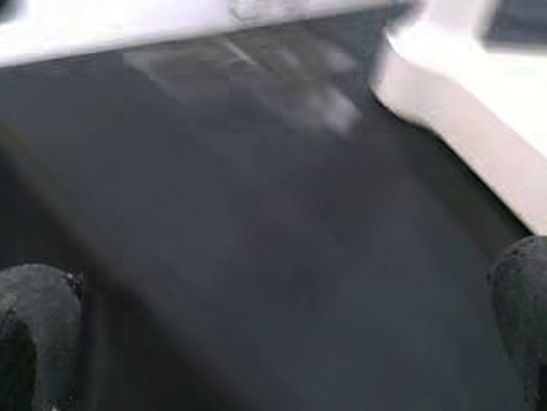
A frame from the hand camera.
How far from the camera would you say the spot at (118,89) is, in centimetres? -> Roughly 43 centimetres.
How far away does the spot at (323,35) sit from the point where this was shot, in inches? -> 23 inches or so.
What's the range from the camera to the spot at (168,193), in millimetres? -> Somewhere near 365 millimetres.
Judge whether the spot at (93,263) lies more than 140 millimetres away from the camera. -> Yes.
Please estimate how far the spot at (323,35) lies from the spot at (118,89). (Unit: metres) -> Around 0.22 metres, point to point.
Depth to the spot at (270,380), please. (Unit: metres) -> Estimated at 0.29 metres.
